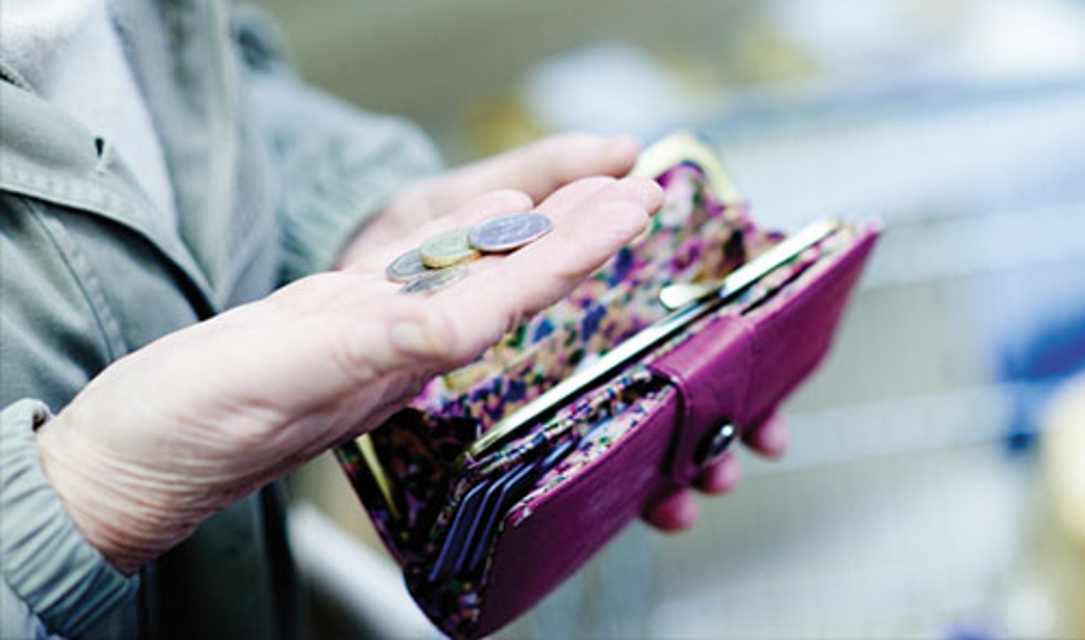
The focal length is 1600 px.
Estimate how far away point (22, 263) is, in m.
0.48
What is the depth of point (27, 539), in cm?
42.1
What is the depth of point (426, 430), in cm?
49.4
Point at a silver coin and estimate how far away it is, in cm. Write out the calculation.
Pixel: (508, 231)
Edge pixels: (467, 239), (550, 222)
Size in the image = sqrt((550 - 467)**2 + (239 - 222)**2) = 85 px
Real size ~ 2.4 cm
Depth = focal length * real size / size in the image = 1600 * 2.4 / 85 = 45.2 cm
